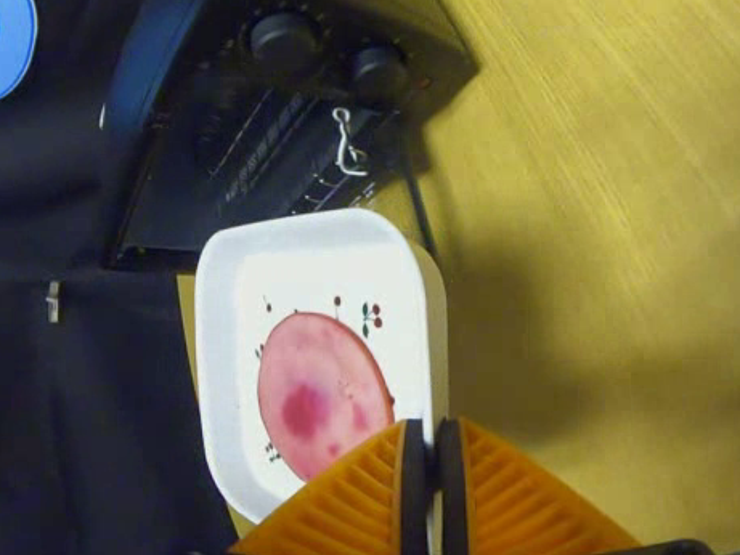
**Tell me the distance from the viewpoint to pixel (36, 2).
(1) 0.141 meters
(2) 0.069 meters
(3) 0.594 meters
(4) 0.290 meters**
(3)

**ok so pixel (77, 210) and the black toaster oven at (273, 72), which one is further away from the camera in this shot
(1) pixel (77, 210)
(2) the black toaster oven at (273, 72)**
(1)

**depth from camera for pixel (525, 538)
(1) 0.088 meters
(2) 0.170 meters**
(1)

